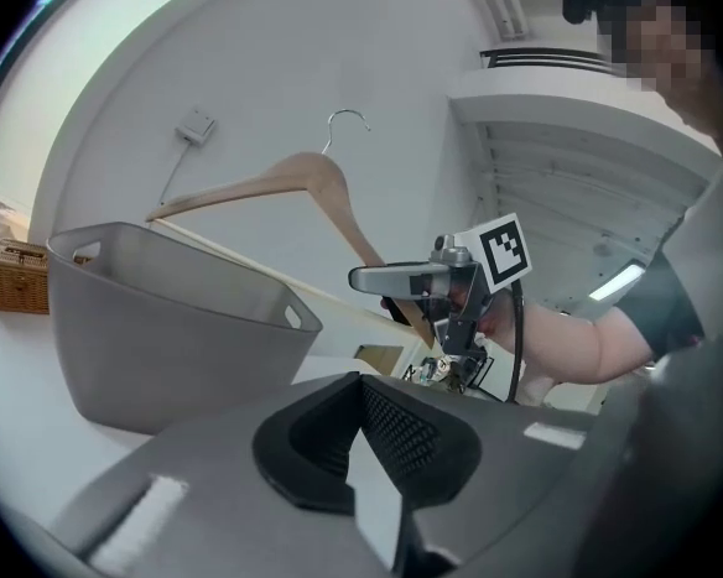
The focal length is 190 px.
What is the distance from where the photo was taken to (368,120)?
0.620 m

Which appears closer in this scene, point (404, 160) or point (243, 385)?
point (243, 385)

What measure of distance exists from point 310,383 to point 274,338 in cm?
14.8

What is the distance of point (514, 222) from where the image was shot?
0.151 meters

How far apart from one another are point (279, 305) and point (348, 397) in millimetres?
358

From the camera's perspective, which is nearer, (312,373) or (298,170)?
(298,170)

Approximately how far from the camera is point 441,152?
102.4 centimetres

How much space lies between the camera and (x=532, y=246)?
2240 mm

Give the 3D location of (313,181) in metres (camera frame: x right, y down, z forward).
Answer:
(-0.051, -0.115, 0.179)

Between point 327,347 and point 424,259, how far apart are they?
906 mm

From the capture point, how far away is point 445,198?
1249mm

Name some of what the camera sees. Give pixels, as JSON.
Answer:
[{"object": "hanger", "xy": [291, 185]}, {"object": "container", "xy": [161, 312]}]

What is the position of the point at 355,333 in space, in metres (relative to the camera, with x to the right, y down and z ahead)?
(-0.033, 0.264, 1.086)

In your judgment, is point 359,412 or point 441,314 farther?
point 441,314

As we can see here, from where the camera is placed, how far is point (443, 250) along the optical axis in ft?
0.653

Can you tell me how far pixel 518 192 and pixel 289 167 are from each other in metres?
2.532

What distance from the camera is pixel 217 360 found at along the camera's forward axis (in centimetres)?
17.5

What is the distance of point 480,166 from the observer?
135.9 centimetres
